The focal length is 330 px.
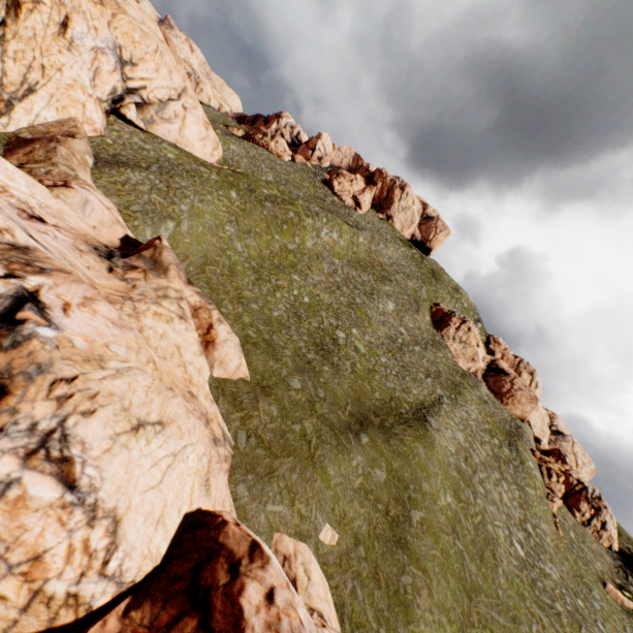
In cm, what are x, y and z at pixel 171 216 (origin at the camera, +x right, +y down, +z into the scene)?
(-1220, -849, 2810)

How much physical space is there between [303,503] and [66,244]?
1756 centimetres

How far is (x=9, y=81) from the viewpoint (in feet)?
73.2

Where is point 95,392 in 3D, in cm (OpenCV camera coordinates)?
(-583, 201, 881)

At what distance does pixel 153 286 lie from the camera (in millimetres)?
18718

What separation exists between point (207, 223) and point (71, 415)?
26.5 metres

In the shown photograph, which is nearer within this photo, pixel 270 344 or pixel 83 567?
pixel 83 567

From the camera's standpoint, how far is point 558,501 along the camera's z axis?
40.9 meters

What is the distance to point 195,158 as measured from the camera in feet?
127

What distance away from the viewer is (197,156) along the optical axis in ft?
139

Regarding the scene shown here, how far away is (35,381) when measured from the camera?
7.85 metres

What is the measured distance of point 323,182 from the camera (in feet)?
259

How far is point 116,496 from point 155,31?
45.1 metres

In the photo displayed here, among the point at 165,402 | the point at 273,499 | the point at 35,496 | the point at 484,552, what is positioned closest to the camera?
the point at 35,496

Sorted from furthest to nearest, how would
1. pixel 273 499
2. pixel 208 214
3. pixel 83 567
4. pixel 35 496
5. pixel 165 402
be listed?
pixel 208 214 > pixel 273 499 > pixel 165 402 > pixel 83 567 > pixel 35 496

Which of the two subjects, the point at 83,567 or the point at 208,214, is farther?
the point at 208,214

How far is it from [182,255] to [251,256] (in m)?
9.49

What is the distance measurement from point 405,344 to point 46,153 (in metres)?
41.8

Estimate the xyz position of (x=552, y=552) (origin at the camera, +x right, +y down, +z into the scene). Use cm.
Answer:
(2300, 2295, 3187)

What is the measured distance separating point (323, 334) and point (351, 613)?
23489 millimetres

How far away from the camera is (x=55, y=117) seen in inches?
1030

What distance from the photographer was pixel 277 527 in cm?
1532

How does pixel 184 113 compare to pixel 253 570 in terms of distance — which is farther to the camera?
pixel 184 113
